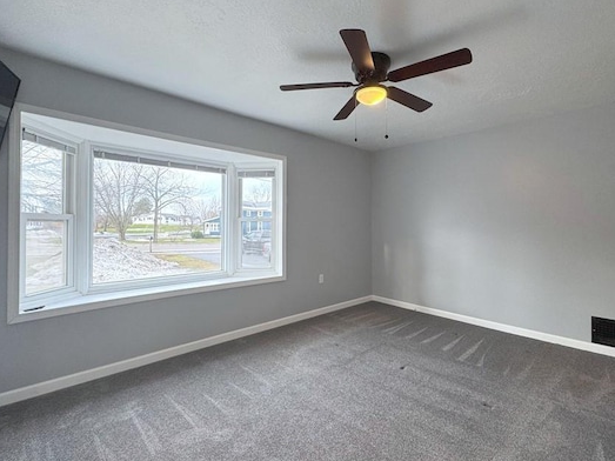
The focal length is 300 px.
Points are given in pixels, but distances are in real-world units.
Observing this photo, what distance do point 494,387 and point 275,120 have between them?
132 inches

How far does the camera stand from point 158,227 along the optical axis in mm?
3488

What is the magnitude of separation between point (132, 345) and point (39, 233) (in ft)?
4.03

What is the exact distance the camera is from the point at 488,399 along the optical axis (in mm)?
2210

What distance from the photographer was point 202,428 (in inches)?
77.5

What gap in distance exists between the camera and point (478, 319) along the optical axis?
3.82 metres

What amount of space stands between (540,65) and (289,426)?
10.3 feet

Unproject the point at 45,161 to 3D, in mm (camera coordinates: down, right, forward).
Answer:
(-600, -2254, 2689)

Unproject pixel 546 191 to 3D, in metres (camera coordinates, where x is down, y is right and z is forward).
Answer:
(-0.45, 2.67, 3.26)

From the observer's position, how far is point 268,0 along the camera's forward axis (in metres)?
1.63

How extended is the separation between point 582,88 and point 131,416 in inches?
174

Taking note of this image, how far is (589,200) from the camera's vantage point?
2.99 metres

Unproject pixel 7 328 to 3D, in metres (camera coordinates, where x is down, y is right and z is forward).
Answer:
(0.69, -2.11, 2.25)

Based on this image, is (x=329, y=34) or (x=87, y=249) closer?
(x=329, y=34)

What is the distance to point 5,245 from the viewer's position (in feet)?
7.33

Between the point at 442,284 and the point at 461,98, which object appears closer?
the point at 461,98

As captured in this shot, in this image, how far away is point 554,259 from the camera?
3224 millimetres

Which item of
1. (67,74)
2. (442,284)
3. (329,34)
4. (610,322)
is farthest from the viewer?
(442,284)

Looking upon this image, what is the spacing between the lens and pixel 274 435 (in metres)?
1.89

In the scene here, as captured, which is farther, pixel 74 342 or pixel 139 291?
pixel 139 291

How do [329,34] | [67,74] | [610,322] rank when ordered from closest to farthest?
[329,34] → [67,74] → [610,322]

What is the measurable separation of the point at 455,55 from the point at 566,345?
3287 millimetres

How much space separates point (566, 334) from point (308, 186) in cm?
339
